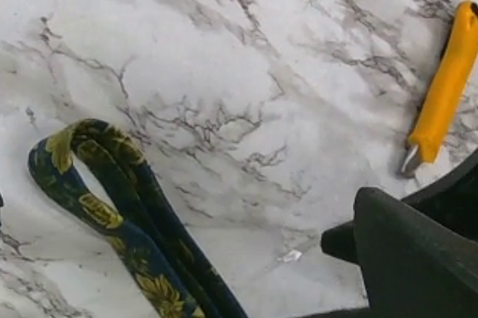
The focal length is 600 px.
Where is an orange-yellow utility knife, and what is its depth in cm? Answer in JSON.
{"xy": [466, 35], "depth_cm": 44.0}
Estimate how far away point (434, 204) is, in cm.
28.2
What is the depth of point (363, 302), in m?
0.401
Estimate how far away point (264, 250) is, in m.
0.376
